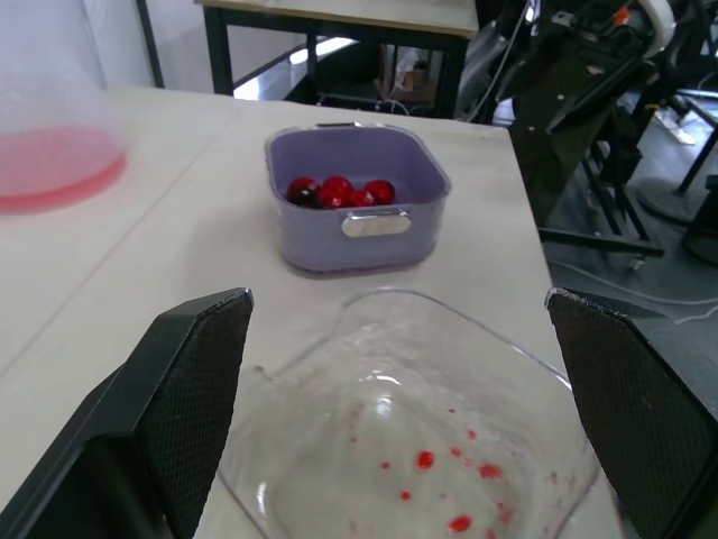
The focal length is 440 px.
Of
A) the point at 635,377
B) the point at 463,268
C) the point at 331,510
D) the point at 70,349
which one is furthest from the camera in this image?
the point at 463,268

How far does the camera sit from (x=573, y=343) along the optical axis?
91 mm

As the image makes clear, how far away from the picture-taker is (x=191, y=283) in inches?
14.11

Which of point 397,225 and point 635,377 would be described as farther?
point 397,225

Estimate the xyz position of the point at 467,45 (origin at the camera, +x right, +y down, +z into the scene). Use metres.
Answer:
(0.282, -0.611, 1.189)

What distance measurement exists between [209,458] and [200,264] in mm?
326

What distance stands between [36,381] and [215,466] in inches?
10.98

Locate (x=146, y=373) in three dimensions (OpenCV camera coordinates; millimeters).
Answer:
(-31, 14, 62)

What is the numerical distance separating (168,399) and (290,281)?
0.303 m

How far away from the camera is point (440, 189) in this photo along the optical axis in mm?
372

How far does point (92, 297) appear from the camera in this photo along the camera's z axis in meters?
0.343

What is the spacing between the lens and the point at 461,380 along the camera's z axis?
11.77 inches

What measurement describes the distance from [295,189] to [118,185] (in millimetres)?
211

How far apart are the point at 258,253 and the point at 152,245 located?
0.098 metres

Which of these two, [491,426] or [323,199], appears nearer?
[491,426]

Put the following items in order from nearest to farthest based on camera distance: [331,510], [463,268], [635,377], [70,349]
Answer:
[635,377], [331,510], [70,349], [463,268]

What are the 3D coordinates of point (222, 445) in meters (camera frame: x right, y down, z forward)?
(-0.026, 0.032, 0.080)

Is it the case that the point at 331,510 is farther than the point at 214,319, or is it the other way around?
the point at 331,510

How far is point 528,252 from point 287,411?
269 millimetres

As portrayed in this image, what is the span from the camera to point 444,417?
0.903 ft

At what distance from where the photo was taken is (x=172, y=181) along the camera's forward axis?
480 millimetres

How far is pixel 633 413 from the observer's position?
7.1 centimetres

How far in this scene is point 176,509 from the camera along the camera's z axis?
0.063 metres
